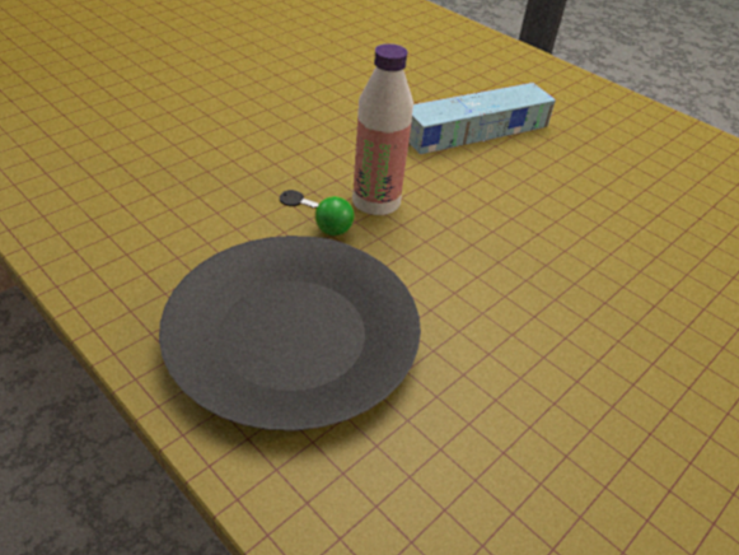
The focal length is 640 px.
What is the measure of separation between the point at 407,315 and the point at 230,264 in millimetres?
171

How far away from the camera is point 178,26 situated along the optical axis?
0.985m

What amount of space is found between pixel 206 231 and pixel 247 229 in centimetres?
4.0

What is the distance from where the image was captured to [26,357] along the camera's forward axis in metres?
1.259

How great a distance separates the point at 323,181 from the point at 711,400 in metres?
0.440

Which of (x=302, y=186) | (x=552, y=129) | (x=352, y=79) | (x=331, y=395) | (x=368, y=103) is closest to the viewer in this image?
(x=331, y=395)

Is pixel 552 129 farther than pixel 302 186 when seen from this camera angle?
Yes

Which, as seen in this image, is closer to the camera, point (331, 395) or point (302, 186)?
point (331, 395)

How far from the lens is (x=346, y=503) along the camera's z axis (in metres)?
0.444

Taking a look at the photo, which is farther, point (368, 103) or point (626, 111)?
point (626, 111)

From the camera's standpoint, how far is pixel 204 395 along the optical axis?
47.8cm

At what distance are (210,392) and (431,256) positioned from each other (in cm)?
26.5

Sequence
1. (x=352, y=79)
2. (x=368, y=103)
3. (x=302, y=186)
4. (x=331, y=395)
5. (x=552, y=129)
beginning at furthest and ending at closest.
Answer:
(x=352, y=79)
(x=552, y=129)
(x=302, y=186)
(x=368, y=103)
(x=331, y=395)

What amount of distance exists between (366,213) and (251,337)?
0.690 feet

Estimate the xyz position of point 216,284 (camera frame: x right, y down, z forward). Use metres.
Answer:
(-0.137, 0.006, 0.572)

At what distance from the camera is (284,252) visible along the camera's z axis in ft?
1.988

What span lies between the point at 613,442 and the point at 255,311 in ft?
1.035

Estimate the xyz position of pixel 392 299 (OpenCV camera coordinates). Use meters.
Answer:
(0.020, 0.020, 0.570)

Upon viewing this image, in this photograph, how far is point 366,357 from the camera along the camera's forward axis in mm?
532

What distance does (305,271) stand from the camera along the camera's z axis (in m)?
0.599

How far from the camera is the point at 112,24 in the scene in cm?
97.1

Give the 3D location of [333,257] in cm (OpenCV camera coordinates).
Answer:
(-3.4, -1.9, 60.5)

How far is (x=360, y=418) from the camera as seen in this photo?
0.496 m
